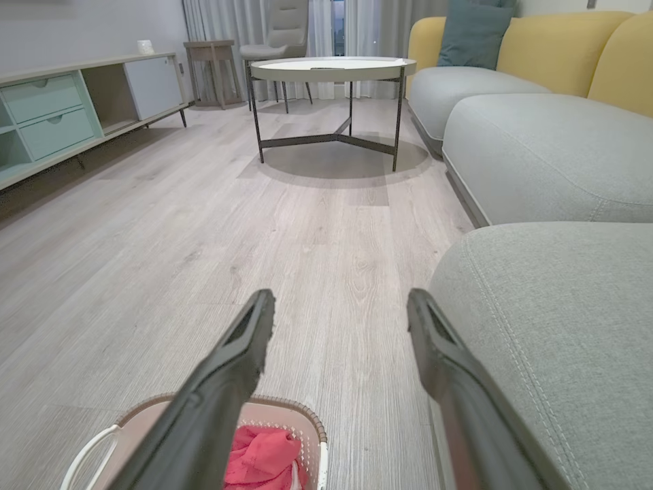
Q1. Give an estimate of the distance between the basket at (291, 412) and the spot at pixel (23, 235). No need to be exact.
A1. A string stretched from the basket at (291, 412) to the spot at pixel (23, 235) would measure 1396 millimetres.

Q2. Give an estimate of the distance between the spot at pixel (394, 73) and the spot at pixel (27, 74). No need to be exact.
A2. A string stretched from the spot at pixel (394, 73) to the spot at pixel (27, 74) would measure 1488 millimetres.

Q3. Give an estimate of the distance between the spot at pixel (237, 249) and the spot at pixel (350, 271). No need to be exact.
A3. A string stretched from the spot at pixel (237, 249) to the spot at pixel (350, 271) would measure 389 millimetres.

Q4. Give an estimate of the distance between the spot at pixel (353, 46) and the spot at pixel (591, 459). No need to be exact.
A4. A string stretched from the spot at pixel (353, 46) to the spot at pixel (591, 459) would measure 4095 millimetres.

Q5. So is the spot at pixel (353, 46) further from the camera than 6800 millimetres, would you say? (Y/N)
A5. N

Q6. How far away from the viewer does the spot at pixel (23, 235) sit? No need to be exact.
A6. The distance between the lens and the spot at pixel (23, 235) is 1287 millimetres.

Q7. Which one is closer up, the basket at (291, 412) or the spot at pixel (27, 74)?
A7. From the camera's viewpoint, the closer of the basket at (291, 412) and the spot at pixel (27, 74) is the basket at (291, 412).

